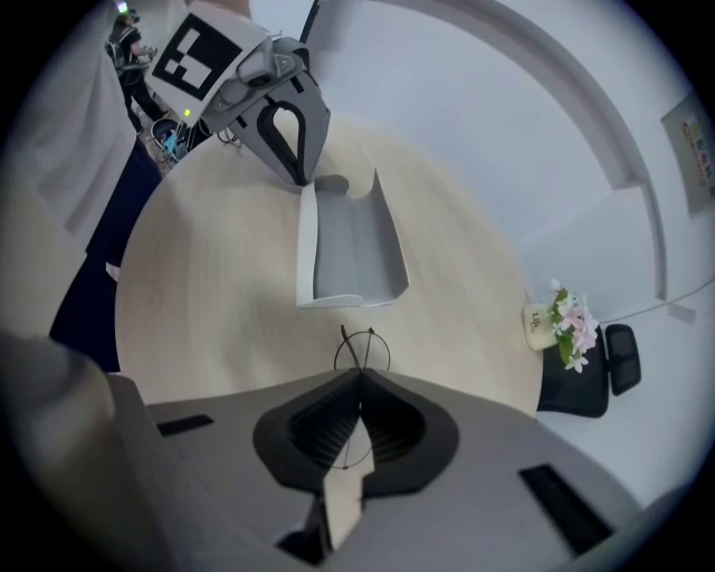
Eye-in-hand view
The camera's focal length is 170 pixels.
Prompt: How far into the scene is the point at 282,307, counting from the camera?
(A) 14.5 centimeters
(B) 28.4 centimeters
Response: A

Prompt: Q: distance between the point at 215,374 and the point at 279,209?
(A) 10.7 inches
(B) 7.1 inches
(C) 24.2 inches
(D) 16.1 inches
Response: B

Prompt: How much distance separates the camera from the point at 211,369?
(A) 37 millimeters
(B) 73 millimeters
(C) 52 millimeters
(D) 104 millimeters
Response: D

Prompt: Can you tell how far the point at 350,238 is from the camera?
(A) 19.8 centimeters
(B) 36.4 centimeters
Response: A

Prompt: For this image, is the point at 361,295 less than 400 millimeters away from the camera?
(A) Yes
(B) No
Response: A

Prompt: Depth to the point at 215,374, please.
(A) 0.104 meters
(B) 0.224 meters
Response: A

